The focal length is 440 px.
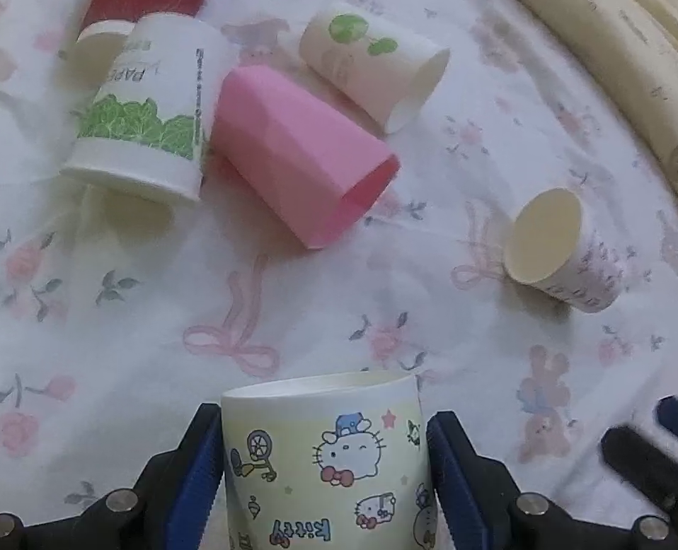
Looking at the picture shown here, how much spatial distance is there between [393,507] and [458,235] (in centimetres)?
21.5

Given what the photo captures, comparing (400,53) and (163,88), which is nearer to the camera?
(163,88)

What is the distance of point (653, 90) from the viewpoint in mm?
357

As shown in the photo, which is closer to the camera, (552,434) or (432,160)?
(552,434)

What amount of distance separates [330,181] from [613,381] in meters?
0.27

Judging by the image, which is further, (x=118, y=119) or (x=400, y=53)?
(x=400, y=53)

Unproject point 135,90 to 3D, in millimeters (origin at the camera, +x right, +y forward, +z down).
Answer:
(-83, 156, -78)

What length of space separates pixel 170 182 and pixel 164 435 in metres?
0.11

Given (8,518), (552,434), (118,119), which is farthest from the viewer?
(552,434)

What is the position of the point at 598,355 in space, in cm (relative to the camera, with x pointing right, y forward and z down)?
(20.0, 28.8, 5.8)

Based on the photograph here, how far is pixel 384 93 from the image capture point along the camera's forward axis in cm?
24.2

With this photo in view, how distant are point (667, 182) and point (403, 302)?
1.285 feet

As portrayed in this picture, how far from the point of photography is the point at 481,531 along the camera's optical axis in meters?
0.07

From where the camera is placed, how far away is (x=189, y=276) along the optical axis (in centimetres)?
20.9

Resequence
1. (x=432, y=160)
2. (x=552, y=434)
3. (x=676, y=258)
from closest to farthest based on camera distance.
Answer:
(x=552, y=434), (x=432, y=160), (x=676, y=258)

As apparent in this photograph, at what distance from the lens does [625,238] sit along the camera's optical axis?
1.113 ft

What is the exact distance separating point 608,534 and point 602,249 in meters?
0.23

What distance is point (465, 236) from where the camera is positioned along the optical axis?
0.28 meters

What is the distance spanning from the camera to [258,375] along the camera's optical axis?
0.20 metres

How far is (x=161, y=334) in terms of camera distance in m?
0.19

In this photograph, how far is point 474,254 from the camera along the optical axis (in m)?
0.28

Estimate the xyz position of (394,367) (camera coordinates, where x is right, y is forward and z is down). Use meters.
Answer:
(0.031, 0.234, 0.050)

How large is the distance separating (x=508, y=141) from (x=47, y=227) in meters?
0.33
